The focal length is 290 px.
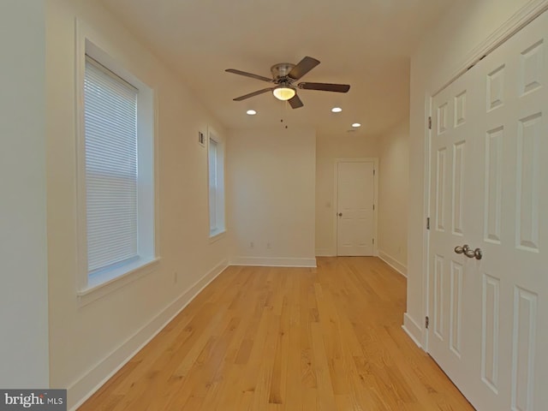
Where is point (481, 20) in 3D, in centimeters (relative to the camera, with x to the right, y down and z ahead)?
(122, -108, 170)

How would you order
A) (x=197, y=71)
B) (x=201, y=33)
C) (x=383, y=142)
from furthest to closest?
(x=383, y=142)
(x=197, y=71)
(x=201, y=33)

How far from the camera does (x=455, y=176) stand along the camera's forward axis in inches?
77.4

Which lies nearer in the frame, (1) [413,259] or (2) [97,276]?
(2) [97,276]

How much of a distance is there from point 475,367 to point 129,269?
2463 millimetres

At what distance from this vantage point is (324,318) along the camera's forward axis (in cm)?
304

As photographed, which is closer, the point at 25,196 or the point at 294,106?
the point at 25,196

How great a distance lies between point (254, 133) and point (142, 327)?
395cm

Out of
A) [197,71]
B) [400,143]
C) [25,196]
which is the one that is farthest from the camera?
[400,143]

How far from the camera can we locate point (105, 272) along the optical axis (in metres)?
2.18

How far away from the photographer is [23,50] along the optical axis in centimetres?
136

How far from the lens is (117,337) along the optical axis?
2148 millimetres

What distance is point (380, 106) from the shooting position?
4.16m

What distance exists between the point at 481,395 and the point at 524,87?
1.65 metres

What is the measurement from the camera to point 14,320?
1344 millimetres

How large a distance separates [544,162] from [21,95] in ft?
7.83

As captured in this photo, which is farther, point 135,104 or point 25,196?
point 135,104

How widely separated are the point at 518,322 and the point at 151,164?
279cm

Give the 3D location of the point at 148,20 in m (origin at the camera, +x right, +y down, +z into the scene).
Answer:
(-0.95, -1.39, 2.18)

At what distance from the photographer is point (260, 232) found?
18.2ft

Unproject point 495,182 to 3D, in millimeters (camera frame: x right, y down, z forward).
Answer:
(1191, -122, 1556)

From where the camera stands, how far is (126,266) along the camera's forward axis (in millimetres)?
2387

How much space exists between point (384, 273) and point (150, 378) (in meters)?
4.03
